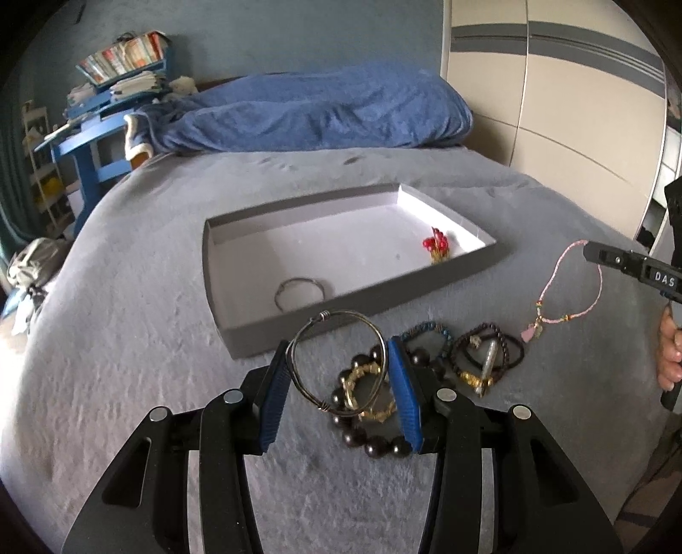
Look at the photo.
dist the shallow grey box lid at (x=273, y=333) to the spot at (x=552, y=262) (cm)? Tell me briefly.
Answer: Roughly 38.9 cm.
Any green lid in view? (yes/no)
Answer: no
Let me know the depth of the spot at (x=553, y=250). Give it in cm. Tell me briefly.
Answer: About 32.9 cm from the camera.
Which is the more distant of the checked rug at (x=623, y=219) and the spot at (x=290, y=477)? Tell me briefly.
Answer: I can't see the checked rug here.
